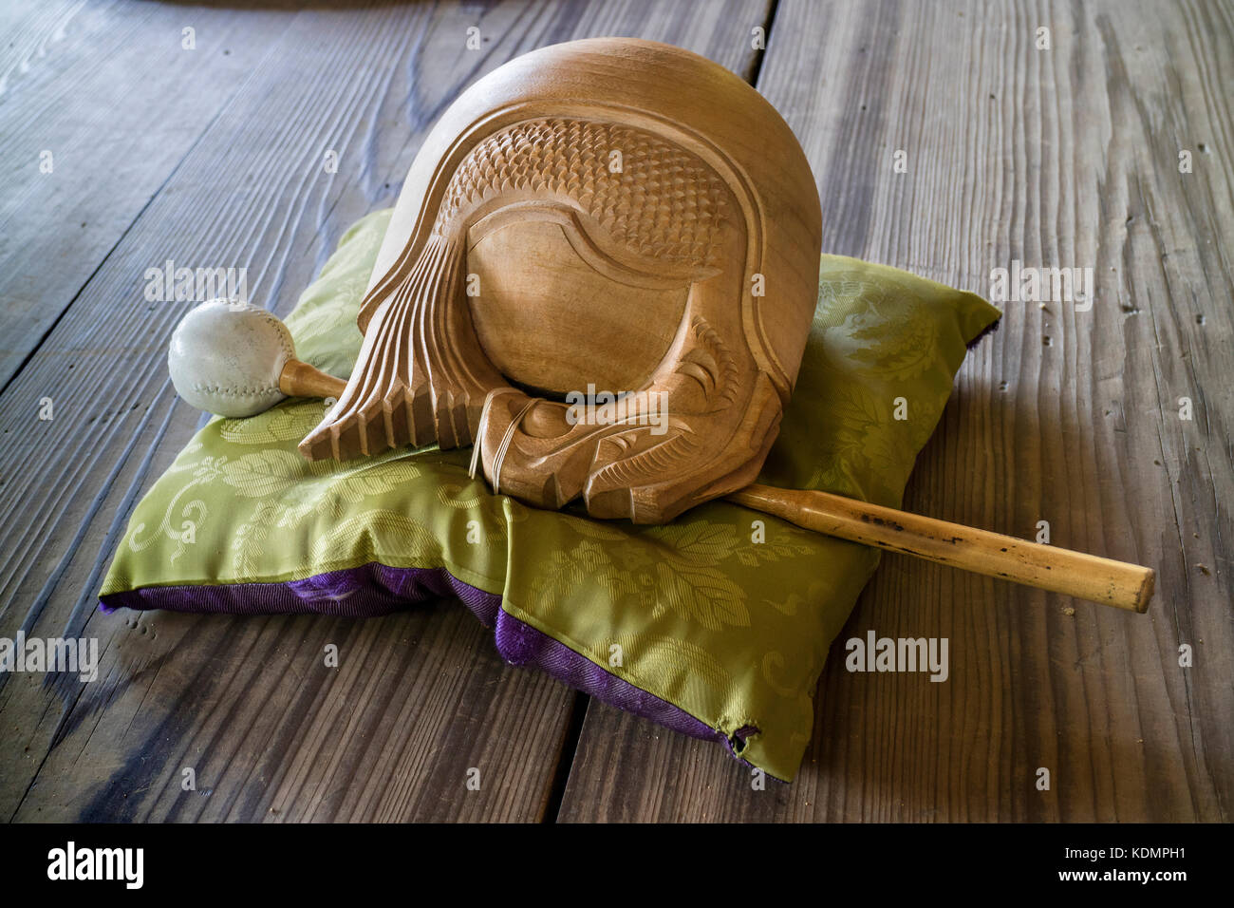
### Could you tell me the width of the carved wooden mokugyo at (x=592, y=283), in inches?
Around 8 inches, I'd say.

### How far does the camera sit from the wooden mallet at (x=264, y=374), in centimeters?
About 62 centimeters.

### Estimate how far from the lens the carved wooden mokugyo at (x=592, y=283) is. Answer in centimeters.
About 57 centimeters from the camera.

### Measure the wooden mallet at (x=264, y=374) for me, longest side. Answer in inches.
14 inches.

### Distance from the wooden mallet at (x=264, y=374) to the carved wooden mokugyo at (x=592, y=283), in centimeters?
It comes to 14 centimeters.

